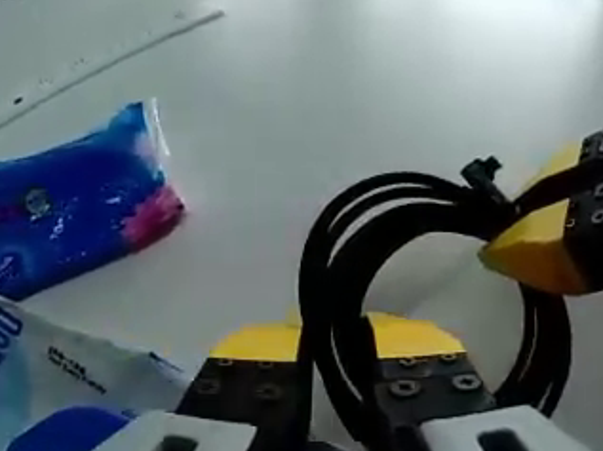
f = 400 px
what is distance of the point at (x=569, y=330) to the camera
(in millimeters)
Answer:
124 mm
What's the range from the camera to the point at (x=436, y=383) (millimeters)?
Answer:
78 mm
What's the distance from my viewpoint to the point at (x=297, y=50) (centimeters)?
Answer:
31.3 cm
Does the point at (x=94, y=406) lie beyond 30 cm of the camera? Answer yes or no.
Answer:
no
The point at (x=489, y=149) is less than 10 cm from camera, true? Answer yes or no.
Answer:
no
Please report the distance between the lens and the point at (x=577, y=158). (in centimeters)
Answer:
12.3 cm
